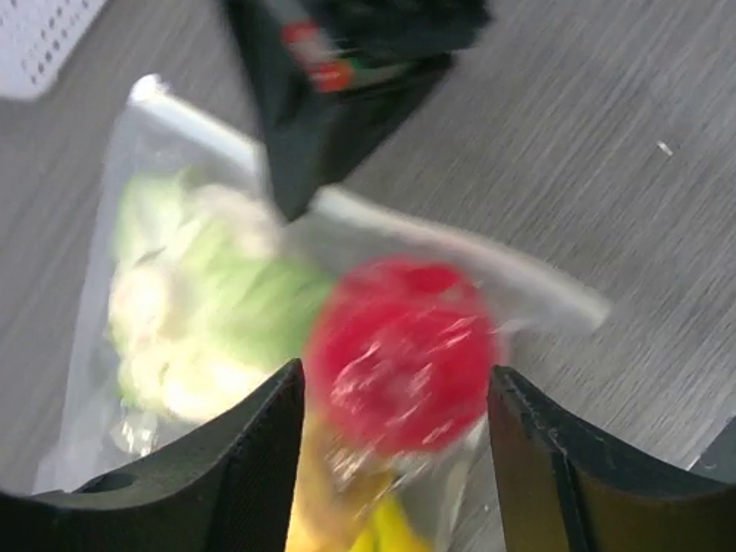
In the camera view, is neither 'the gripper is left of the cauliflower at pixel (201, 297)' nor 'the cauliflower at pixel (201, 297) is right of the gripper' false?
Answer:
No.
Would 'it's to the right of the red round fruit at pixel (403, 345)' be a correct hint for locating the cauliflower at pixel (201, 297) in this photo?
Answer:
No.
